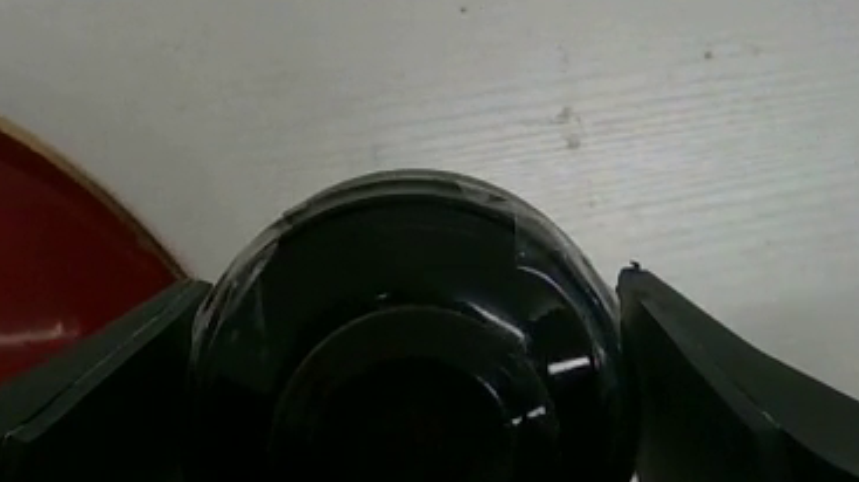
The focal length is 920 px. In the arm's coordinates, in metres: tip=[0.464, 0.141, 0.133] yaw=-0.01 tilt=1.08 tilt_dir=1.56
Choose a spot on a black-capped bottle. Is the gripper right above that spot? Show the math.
Black-capped bottle: pixel (396, 429)
Going straight down, the gripper lands at: (415, 298)
Error right in the picture ≈ -0.001 m
Error up in the picture ≈ -0.019 m
Picture right, in the arm's axes = (cos(yaw), sin(yaw)) = (cos(-0.01), sin(-0.01)) = (1.000, -0.010)
Picture up, in the arm's axes = (-sin(yaw), cos(yaw)) = (0.010, 1.000)
Move = error right * picture right + error up * picture up = -0.001 * (1.000, -0.010) + (-0.019) * (0.010, 1.000) = (-0.001, -0.019) m
Goal = tip + move = (0.464, 0.141) + (-0.001, -0.019) = (0.463, 0.122) m
Length of the move = sqrt((-0.001)^2 + (-0.019)^2) = 0.019 m
Lined up (within 0.02 m)? 0.019 < 0.02, so yes
